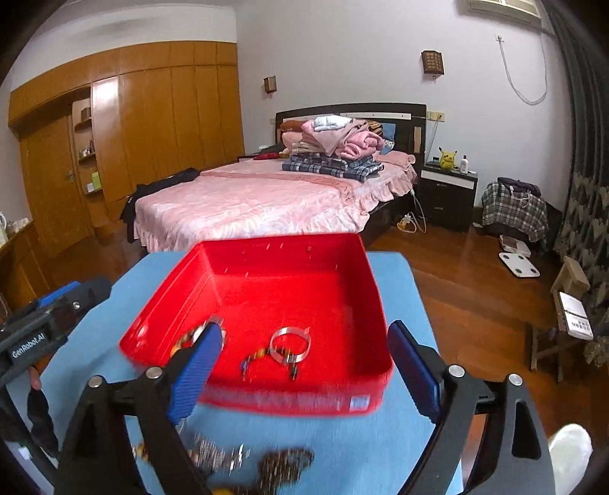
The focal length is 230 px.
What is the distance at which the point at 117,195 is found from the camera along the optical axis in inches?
85.39

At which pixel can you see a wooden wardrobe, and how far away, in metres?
[152,126], 2.194 metres

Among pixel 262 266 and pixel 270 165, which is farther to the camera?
pixel 270 165

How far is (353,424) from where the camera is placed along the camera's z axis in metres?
0.164

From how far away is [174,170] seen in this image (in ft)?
8.879

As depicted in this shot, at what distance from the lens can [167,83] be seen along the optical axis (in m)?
2.050

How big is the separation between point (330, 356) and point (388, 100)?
2422mm

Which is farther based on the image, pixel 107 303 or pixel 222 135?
pixel 222 135

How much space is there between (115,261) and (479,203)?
3432 mm

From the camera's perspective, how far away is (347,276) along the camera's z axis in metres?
0.339

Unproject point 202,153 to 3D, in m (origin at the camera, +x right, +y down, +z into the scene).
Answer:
(-1.492, -1.553, 2.939)

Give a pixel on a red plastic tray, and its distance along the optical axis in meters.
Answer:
(365, 289), 0.256 meters

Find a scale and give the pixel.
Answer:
(519, 264)

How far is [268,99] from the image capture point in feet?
8.884

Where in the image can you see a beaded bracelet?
[261,353]

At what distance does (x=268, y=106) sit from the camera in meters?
2.761

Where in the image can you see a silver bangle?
[290, 344]

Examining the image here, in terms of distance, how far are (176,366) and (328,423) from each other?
0.511ft

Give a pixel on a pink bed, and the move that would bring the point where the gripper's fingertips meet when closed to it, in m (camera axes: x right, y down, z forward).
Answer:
(263,198), offset (-0.172, -0.291, 0.809)

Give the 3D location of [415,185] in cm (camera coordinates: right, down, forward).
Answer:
(94.0, -63.0, 174.6)

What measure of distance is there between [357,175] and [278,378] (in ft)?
3.924

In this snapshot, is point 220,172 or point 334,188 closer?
point 334,188

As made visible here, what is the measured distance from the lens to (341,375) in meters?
0.210
